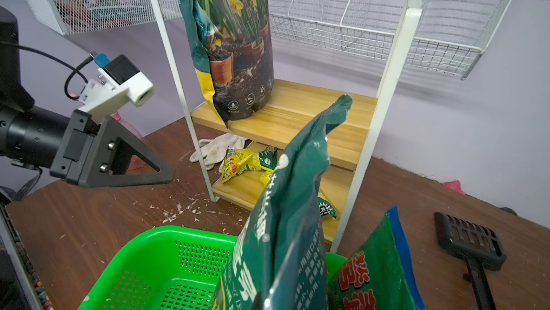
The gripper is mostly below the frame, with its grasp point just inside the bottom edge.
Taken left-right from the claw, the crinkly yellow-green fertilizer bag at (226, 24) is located 5.2 centimeters to the left.
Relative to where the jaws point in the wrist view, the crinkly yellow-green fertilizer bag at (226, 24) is 13.2 centimeters up.
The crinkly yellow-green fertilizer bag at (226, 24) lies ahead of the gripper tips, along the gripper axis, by 23.7 centimeters.
